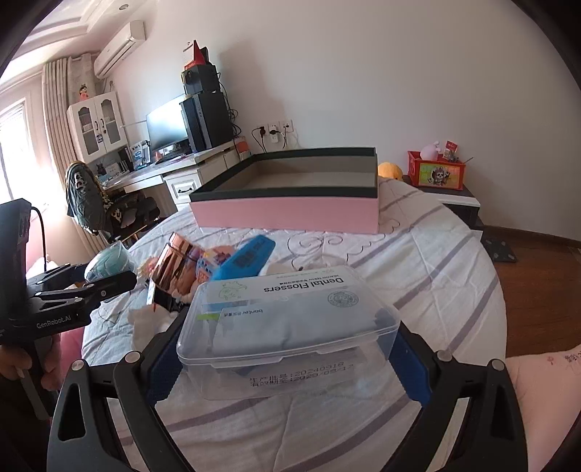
Q1. Compared to the point at (x=169, y=274), how much farther from the lens is the point at (x=306, y=122)?
A1. 1082 mm farther.

Q2. depth from camera for the point at (x=305, y=323)
A2. It's roughly 87 mm from the lens.

Q3. Depth estimate for the point at (x=279, y=86), please.
A3. Somewhere near 1166 mm.

